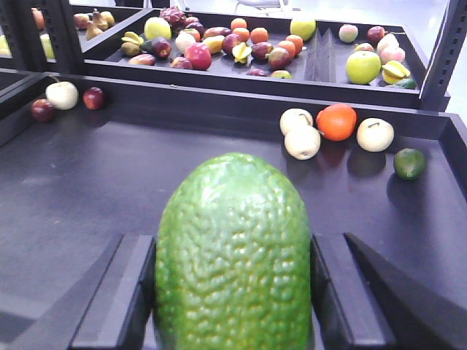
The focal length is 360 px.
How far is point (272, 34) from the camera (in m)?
1.674
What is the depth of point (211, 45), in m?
1.435
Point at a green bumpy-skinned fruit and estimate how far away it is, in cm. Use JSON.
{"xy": [232, 251], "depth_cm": 10.3}
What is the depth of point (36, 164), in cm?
85.0
